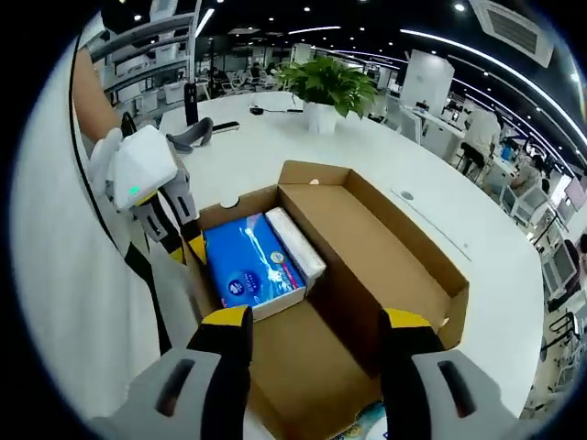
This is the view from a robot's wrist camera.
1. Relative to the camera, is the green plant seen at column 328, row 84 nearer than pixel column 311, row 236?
No
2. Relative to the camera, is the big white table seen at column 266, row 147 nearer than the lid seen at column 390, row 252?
No
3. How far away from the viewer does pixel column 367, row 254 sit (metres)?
0.23 m or so.
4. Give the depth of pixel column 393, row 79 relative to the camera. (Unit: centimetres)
414 cm or so.
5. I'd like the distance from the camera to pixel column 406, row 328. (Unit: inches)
3 in or so.
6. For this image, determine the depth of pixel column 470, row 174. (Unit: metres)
About 1.92 m from the camera.
